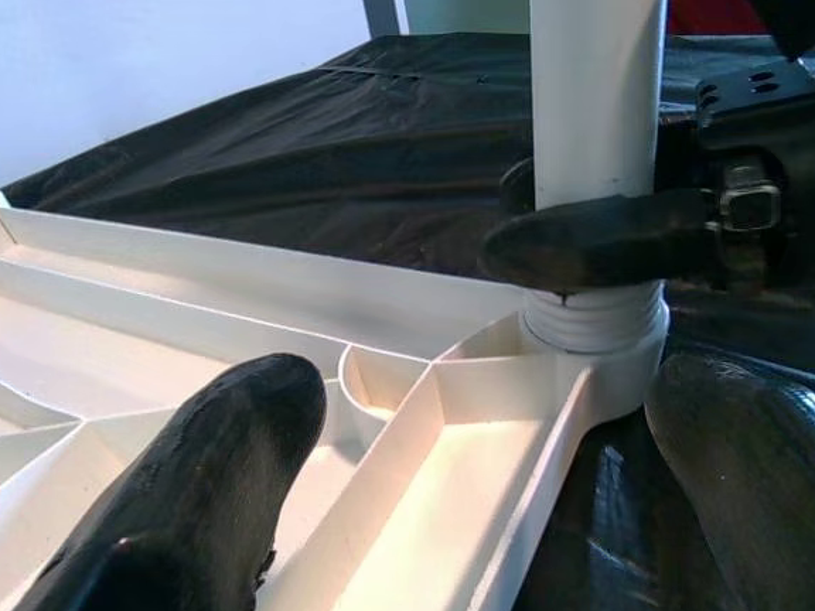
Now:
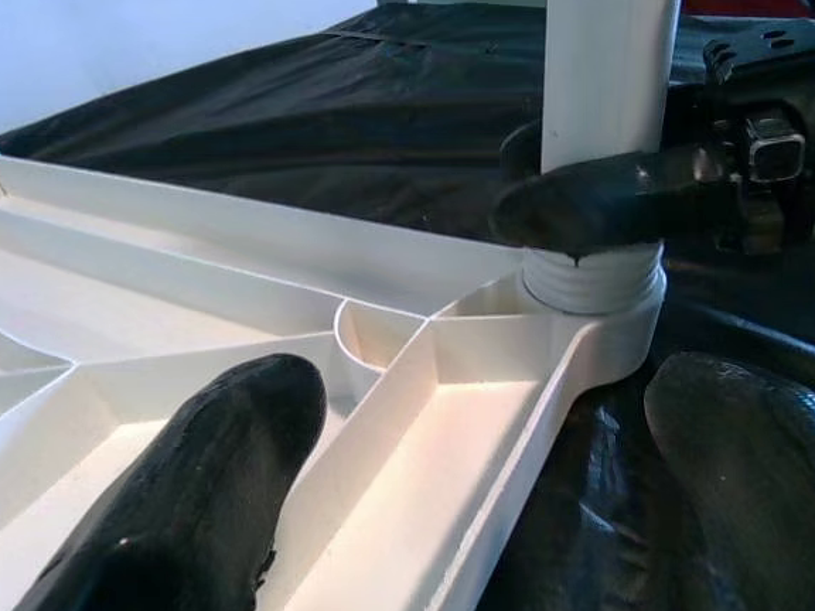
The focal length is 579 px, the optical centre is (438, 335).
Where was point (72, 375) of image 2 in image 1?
[81, 432]
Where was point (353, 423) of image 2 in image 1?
[361, 471]
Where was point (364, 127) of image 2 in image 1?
[361, 163]
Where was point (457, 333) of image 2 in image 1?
[462, 375]
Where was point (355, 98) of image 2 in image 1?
[352, 133]
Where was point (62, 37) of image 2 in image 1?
[66, 88]
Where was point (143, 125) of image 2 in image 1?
[146, 169]
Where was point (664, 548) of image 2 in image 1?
[674, 584]
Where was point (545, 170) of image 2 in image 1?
[539, 208]
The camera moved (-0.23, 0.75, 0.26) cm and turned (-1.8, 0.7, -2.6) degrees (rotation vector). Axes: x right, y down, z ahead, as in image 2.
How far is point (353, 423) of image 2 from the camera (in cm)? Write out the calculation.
In image 1: (361, 471)
Lens distortion: small
Without the rotation = (361, 471) rotated by (1.8, -0.7, 2.6) degrees = (349, 448)
Disparity in y = 448 − 423 = 25 px
Pixels from centre = 448 − 335 = 113 px
Depth = (focal length × move down − pixels from centre × move ahead) ÷ disparity = (579 × 0.75 − 113 × 0.26) ÷ 25 = (434.25 − 29.38) ÷ 25 = 404.87 ÷ 25 = 16.2 cm
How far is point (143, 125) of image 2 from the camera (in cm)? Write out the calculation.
In image 1: (146, 169)
Lens distortion: small
Without the rotation = (146, 169) rotated by (1.8, -0.7, 2.6) degrees = (142, 135)
Disparity in y = 135 − 125 = 10 px
Pixels from centre = 135 − 335 = -200 px
Depth = (focal length × move down − pixels from centre × move ahead) ÷ disparity = (579 × 0.75 − (-200) × 0.26) ÷ 10 = (434.25 − (-52)) ÷ 10 = 486.25 ÷ 10 = 48.6 cm
